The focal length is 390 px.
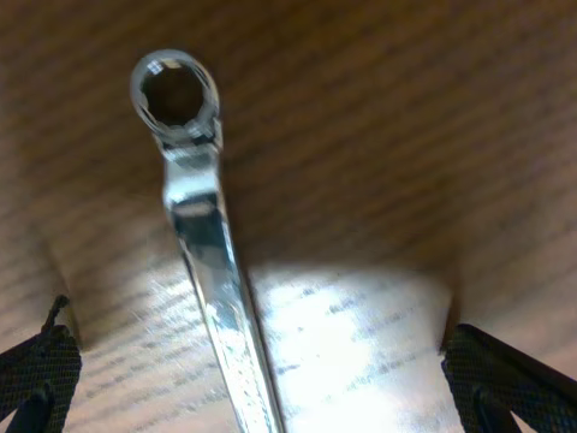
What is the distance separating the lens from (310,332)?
0.097 m

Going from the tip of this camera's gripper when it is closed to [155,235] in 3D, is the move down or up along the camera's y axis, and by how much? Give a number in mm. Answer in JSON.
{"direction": "up", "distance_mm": 30}

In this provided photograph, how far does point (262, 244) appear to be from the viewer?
8.8cm

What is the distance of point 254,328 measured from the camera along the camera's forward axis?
0.092 metres

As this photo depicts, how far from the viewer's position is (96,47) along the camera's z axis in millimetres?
71

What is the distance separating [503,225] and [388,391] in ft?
0.169

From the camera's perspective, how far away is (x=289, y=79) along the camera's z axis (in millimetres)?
75

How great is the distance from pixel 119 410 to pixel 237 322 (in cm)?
4.8

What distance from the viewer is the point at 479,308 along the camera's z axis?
97 millimetres

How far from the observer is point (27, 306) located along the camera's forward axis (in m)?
0.091

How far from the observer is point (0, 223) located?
8.3 centimetres

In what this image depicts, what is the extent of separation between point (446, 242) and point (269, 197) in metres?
0.041

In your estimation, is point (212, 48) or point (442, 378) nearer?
point (212, 48)

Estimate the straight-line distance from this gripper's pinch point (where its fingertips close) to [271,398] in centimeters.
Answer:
1.5

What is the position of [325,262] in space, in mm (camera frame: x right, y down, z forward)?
(8, 11, 90)

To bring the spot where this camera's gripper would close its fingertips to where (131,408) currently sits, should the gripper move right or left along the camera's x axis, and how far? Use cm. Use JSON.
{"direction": "left", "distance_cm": 3.6}

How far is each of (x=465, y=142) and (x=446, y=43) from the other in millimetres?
20

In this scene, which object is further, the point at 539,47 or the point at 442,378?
the point at 442,378

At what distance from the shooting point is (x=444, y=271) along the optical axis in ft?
0.303

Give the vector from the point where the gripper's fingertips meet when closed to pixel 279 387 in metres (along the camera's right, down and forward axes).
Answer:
(0.005, 0.011, 0.008)

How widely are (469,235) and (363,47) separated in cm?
4.7

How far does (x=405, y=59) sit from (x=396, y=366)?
73 mm

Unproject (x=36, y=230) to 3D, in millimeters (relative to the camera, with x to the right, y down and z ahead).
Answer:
(-57, 3, 84)

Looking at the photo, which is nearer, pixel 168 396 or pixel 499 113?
pixel 499 113

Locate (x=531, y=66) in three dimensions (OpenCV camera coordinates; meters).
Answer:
(0.046, -0.028, 0.077)
